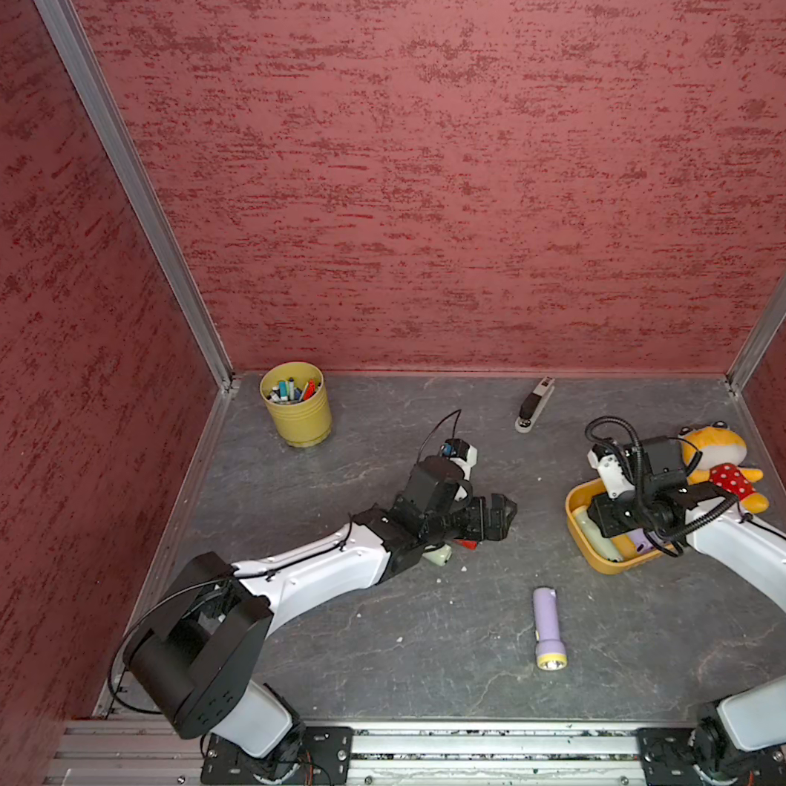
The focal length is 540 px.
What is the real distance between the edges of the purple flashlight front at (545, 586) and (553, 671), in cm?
12.7
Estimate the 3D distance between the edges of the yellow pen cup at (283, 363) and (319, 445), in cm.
17.3
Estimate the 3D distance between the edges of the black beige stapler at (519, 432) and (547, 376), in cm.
13.9
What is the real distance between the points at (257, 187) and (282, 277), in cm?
18.3
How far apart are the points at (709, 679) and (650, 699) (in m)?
0.10
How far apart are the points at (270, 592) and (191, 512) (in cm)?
65.3
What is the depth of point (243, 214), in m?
0.97
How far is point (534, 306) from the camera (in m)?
1.12
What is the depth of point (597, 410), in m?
1.18
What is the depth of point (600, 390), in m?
1.22
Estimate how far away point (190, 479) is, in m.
1.11
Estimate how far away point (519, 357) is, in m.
1.23
